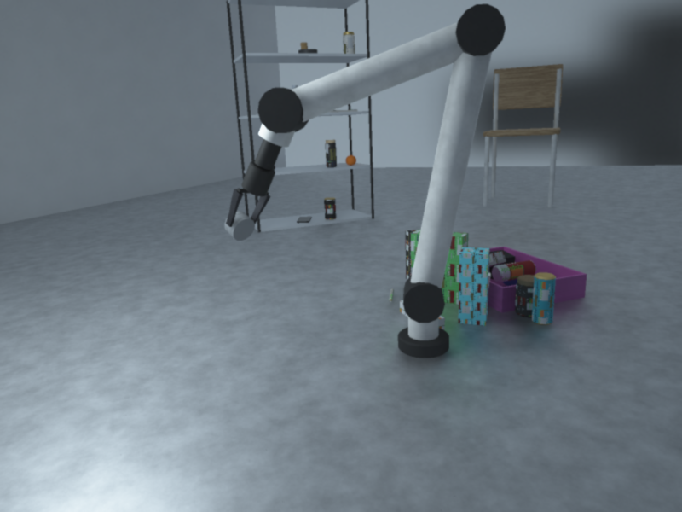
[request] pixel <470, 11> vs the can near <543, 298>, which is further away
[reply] the can near <543, 298>
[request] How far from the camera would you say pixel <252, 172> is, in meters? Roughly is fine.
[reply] 1.2 m
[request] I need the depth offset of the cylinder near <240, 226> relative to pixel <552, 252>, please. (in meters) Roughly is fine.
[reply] -0.9 m
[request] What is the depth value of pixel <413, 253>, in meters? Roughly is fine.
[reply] 1.6 m
